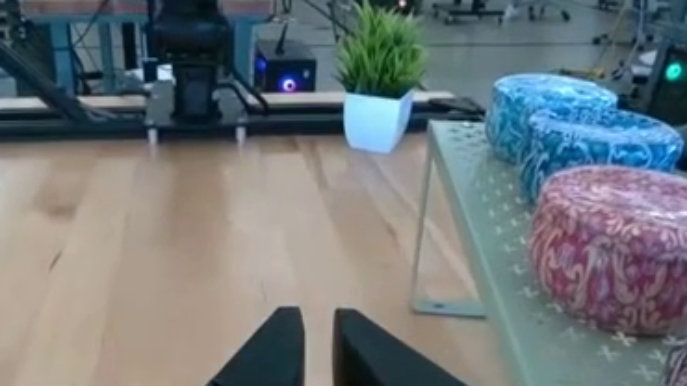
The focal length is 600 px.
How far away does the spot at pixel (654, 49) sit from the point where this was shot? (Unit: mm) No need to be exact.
4057 millimetres

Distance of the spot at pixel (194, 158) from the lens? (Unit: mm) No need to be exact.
677 millimetres

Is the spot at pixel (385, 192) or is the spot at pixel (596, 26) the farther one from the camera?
the spot at pixel (596, 26)

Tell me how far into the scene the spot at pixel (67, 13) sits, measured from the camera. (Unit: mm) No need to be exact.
1782 millimetres

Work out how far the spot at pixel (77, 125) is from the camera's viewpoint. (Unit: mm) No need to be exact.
706 millimetres

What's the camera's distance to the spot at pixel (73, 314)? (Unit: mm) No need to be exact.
398 millimetres

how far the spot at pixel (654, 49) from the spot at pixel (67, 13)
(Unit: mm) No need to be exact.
3581 millimetres

